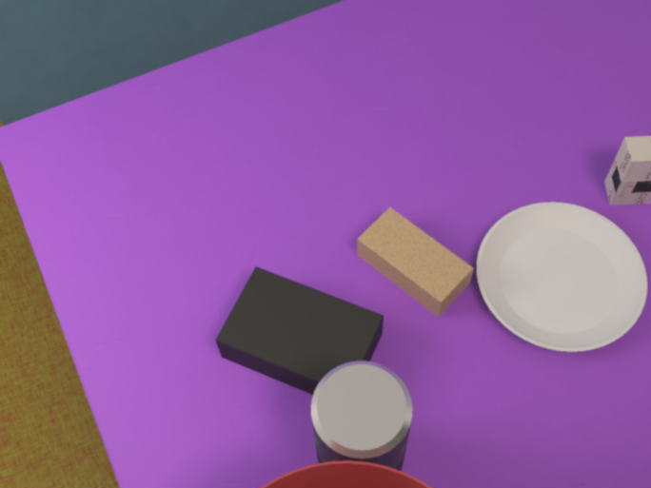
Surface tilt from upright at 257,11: 0 degrees
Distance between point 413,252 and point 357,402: 19.4 centimetres
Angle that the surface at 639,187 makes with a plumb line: 0 degrees
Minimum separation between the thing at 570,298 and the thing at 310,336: 8.8 centimetres
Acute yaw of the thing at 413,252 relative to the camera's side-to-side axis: 42 degrees
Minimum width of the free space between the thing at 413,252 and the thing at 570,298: 0.5 centimetres
